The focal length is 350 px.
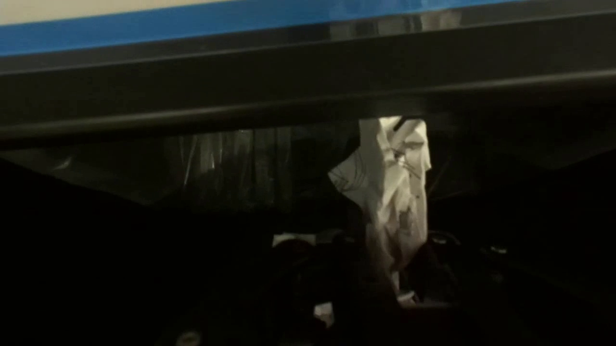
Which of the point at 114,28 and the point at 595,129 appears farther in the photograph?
the point at 595,129

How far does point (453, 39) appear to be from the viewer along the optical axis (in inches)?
4.06

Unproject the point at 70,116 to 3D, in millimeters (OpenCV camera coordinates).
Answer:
(-73, -18, 107)

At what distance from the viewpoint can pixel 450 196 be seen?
1.489 ft

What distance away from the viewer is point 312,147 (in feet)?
1.624

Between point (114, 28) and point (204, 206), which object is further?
point (204, 206)

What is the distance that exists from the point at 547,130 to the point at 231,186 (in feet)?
1.155

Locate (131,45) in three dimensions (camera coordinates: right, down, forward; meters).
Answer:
(-0.055, -0.040, 0.110)

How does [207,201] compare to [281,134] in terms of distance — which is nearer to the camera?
[207,201]

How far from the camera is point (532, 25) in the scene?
10.2 centimetres

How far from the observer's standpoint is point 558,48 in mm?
101

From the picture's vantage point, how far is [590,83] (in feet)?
0.331

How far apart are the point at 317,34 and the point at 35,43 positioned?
89 millimetres

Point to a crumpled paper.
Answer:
[396,192]

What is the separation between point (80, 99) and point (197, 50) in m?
0.038

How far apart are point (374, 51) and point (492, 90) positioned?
1.41 inches

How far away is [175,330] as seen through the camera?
0.084 m

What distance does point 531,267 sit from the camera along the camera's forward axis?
0.114 m
